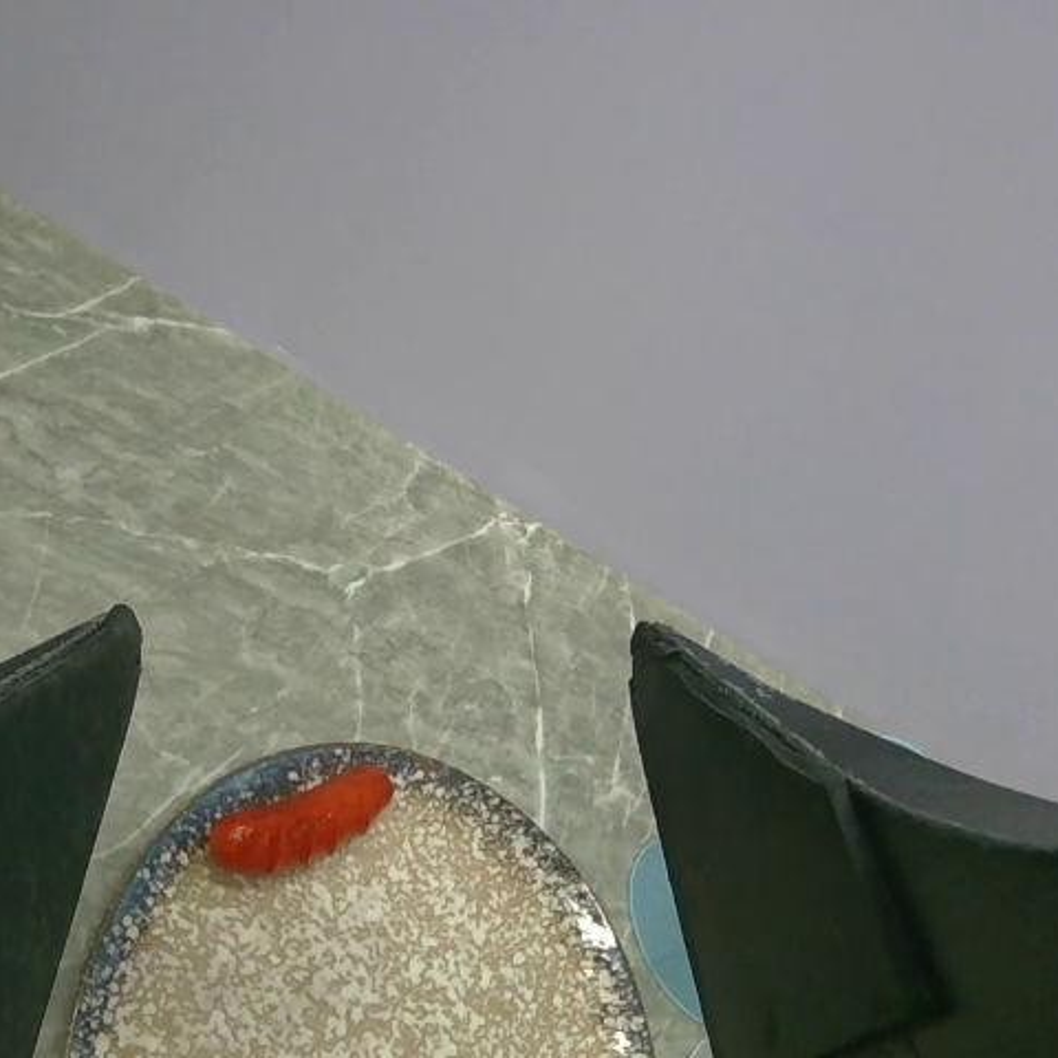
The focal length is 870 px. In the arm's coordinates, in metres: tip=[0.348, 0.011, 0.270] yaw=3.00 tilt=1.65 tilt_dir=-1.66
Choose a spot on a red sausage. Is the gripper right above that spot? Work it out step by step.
Red sausage: at (258, 838)
Where the gripper would land: (19, 1008)
Offset right in the picture ≈ 0.066 m
Offset up in the picture ≈ 0.067 m
Picture right, in the arm's axes = (cos(yaw), sin(yaw)) = (cos(3.00), sin(3.00)) = (-0.990, 0.141)
Picture up, in the arm's axes = (-sin(yaw), cos(yaw)) = (-0.141, -0.990)
Move = offset right * picture right + offset up * picture up = 0.066 * (-0.990, 0.141) + 0.067 * (-0.141, -0.990) = (-0.075, -0.057) m
Goal = tip + move = (0.348, 0.011) + (-0.075, -0.057) = (0.273, -0.046) m
Distance to move = sqrt((-0.075)^2 + (-0.057)^2) = 0.094 m
Lined up (within 0.02 m)? 0.094 >= 0.02, so no
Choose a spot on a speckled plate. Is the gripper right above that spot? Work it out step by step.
Speckled plate: at (450, 935)
Where the gripper would land: (19, 1008)
Offset right in the picture ≈ 0.178 m
Offset up in the picture ≈ 0.060 m
Picture right, in the arm's axes = (cos(yaw), sin(yaw)) = (cos(3.00), sin(3.00)) = (-0.990, 0.141)
Picture up, in the arm's axes = (-sin(yaw), cos(yaw)) = (-0.141, -0.990)
Move = offset right * picture right + offset up * picture up = 0.178 * (-0.990, 0.141) + 0.060 * (-0.141, -0.990) = (-0.185, -0.034) m
Goal = tip + move = (0.348, 0.011) + (-0.185, -0.034) = (0.163, -0.023) m
Distance to move = sqrt((-0.185)^2 + (-0.034)^2) = 0.188 m
Lined up (within 0.02 m)? 0.188 >= 0.02, so no
